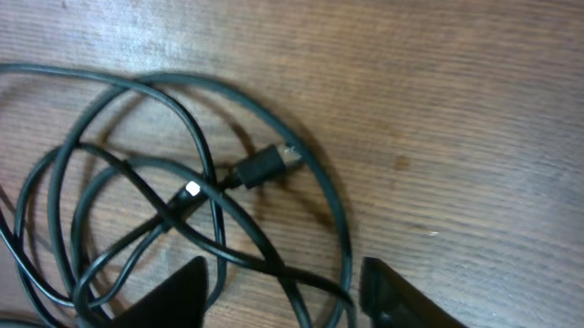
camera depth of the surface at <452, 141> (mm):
98
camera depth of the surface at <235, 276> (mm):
123
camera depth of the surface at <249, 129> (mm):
108
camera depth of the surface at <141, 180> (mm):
114
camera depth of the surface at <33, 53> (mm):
114
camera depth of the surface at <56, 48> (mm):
112
